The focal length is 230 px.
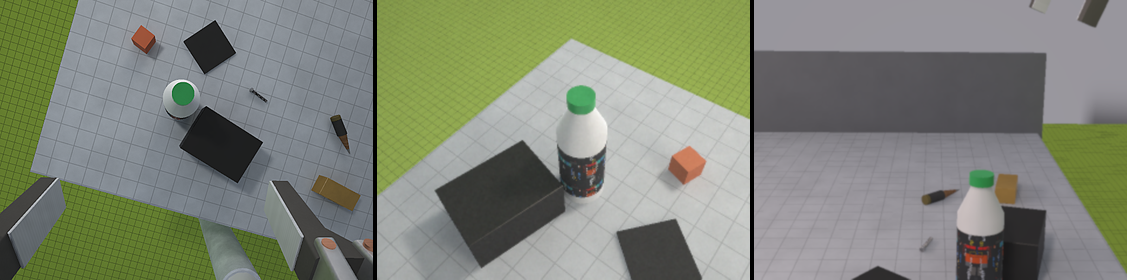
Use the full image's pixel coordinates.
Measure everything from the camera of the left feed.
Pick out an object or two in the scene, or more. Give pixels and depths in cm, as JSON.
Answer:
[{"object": "bottle", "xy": [181, 98], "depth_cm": 30.8}, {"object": "marker", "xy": [340, 131], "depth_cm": 48.2}, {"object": "block", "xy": [143, 39], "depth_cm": 43.6}, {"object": "tile", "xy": [209, 46], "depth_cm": 47.0}, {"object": "bolt", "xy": [258, 94], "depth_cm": 47.9}, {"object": "box", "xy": [220, 144], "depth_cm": 42.1}]

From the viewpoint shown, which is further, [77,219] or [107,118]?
[77,219]

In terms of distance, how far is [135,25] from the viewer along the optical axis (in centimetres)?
46.4

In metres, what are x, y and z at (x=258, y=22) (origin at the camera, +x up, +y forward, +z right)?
(0.239, 0.478, 0.147)

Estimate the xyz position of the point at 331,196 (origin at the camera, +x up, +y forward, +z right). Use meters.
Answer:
(-0.114, 0.475, 0.294)

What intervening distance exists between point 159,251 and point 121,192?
1094 mm

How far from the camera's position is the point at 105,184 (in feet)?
1.559

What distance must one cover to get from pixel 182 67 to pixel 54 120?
273 mm

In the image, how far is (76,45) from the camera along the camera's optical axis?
1.506 feet

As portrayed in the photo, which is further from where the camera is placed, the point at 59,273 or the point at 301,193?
the point at 59,273

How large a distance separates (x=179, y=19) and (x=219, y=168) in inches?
11.93

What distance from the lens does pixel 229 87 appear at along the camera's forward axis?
1.579 ft

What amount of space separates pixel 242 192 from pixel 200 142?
0.528 ft

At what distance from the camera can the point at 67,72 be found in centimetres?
46.0

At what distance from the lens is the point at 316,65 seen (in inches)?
19.30

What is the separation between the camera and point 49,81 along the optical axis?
1328 mm

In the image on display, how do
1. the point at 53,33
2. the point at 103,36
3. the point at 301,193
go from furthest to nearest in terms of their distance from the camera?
the point at 53,33
the point at 301,193
the point at 103,36

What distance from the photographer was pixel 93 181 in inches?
18.64
